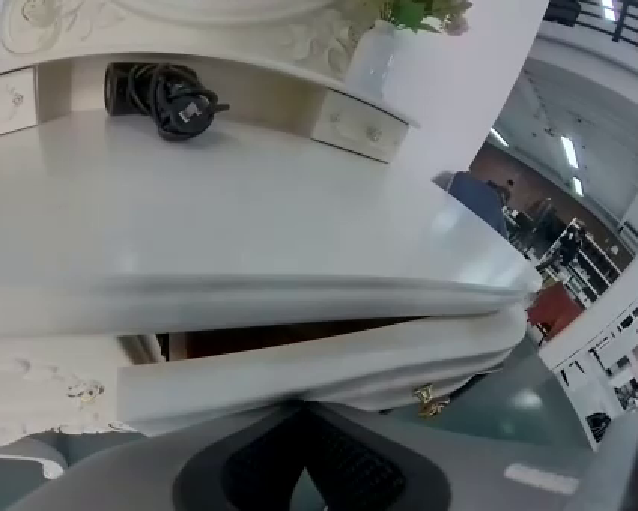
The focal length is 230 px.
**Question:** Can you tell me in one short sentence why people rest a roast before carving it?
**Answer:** Resting lets the juices settle back into the meat, so less runs out when it is cut.

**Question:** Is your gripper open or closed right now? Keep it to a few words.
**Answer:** It looks closed, at the tips.

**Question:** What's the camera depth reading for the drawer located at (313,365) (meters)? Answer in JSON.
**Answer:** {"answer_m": 0.097}

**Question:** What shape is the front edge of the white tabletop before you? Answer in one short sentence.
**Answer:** It is gently curved, with a rounded, moulded edge.

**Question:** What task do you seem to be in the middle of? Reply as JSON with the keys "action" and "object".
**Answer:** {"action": "opening or closing", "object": "drawer of a white dressing table"}

